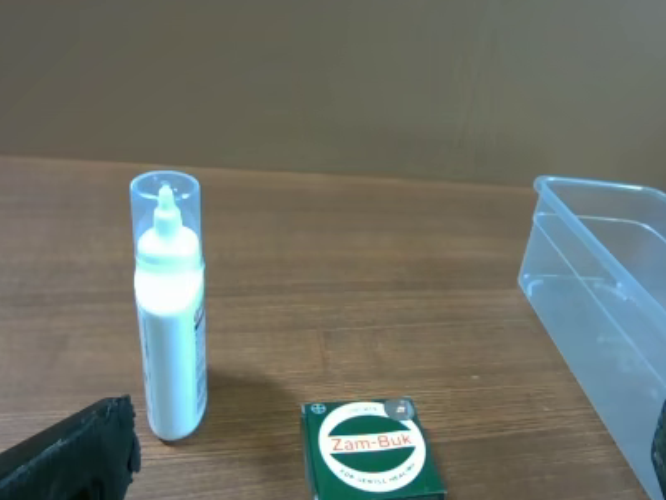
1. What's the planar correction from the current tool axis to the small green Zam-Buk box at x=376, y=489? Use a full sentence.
The sideways and vertical offset from the gripper's axis to the small green Zam-Buk box at x=376, y=489 is 10 mm to the left and 150 mm down.
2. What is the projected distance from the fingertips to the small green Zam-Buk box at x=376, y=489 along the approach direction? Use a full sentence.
Depth-wise, along the approach, the small green Zam-Buk box at x=376, y=489 lies in front of the fingers by 106 mm.
